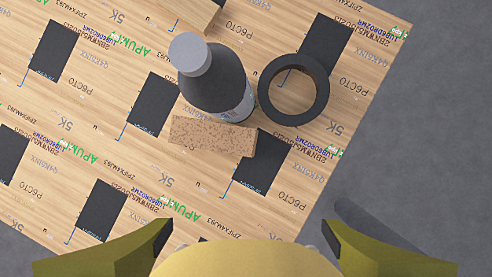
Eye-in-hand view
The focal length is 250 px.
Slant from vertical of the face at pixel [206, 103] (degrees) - 26 degrees
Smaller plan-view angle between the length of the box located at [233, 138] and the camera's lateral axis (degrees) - 10 degrees
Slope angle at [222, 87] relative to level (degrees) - 64 degrees
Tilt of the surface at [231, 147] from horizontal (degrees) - 0 degrees
